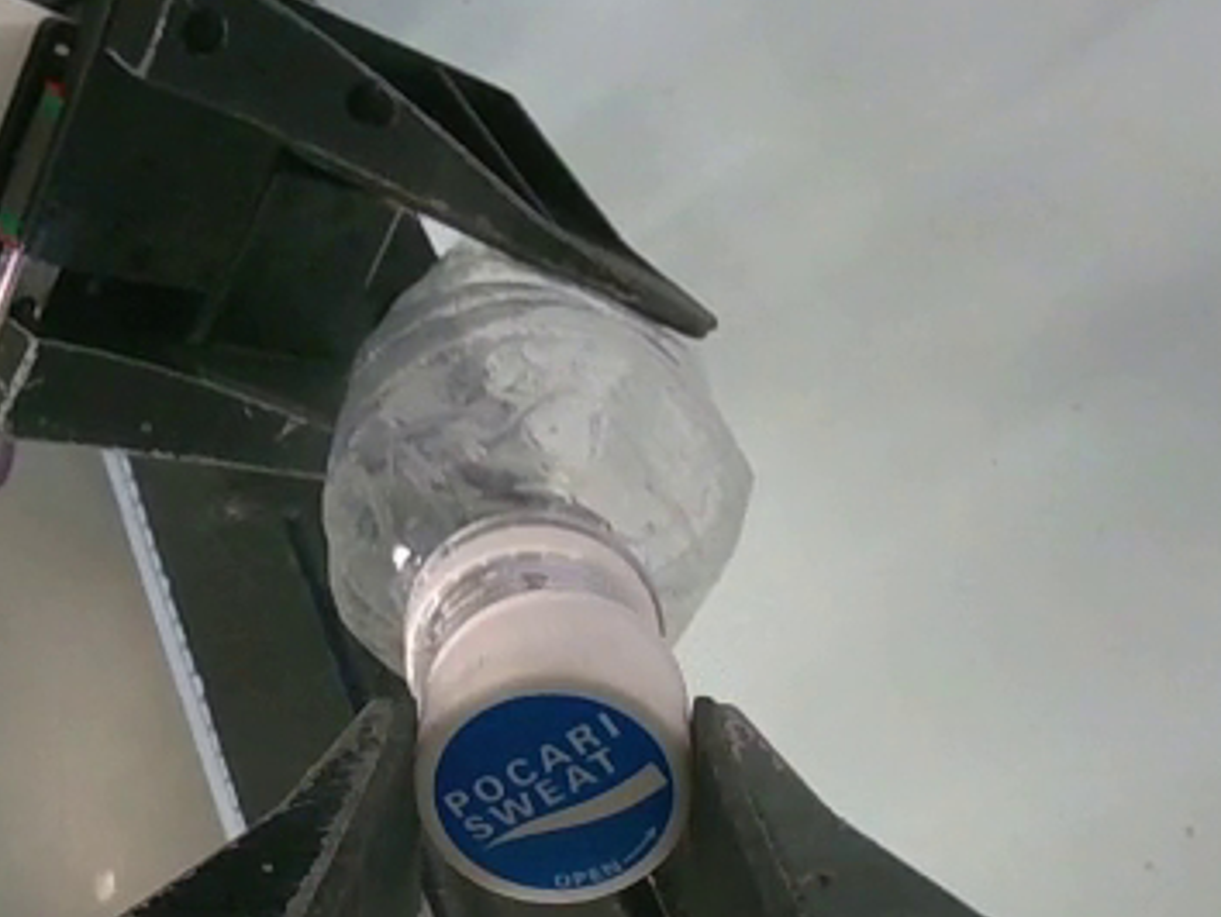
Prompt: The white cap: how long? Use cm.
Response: 4

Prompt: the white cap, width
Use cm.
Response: 3

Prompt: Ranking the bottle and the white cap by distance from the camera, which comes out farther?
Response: bottle

